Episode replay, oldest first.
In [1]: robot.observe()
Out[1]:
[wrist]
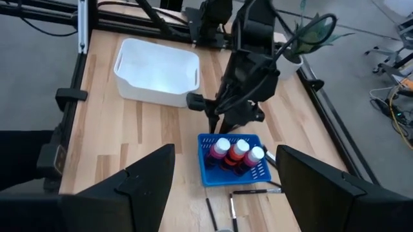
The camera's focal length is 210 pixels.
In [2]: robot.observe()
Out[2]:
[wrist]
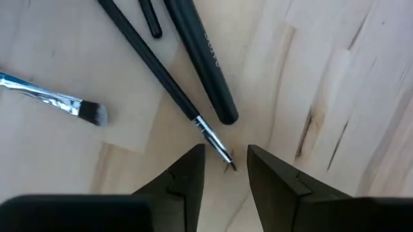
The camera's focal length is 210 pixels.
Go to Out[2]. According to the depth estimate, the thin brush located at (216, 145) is 0.109 metres from the camera.
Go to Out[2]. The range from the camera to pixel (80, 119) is 0.103 metres.
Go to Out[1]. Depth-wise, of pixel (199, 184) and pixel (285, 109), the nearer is pixel (199, 184).
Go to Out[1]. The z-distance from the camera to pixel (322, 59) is 2.869 metres.
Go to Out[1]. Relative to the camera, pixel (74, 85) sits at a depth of 0.497 metres.
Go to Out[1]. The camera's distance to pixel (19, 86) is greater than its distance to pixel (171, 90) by 0.779 metres.
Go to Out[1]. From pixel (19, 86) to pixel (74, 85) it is 1.259 metres.
